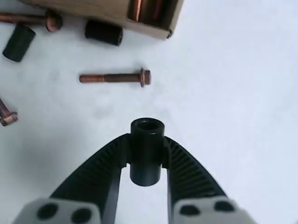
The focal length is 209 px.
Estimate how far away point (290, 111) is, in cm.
23.2
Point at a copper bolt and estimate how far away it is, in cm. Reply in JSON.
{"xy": [114, 78], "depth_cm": 21.6}
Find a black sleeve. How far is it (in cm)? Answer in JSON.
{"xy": [146, 157], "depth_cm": 12.6}
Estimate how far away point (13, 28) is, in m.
0.21
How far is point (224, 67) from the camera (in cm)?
22.2
